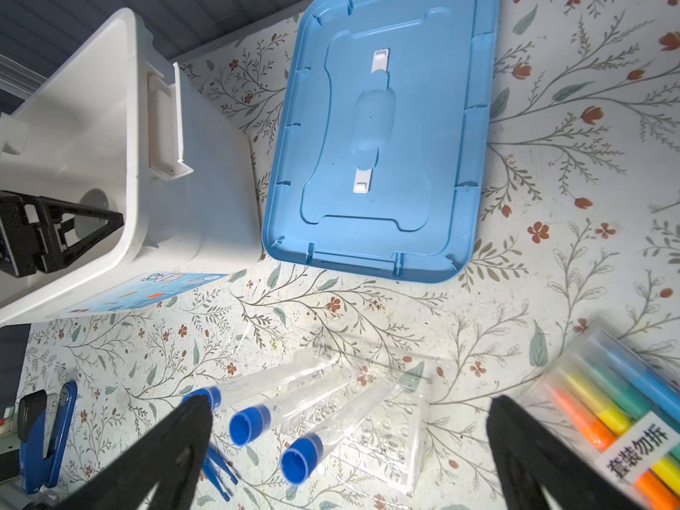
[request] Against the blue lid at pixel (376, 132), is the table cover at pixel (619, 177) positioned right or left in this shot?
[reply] right
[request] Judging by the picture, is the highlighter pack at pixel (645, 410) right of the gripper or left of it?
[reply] right
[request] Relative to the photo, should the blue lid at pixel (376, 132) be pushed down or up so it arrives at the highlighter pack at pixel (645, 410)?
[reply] down
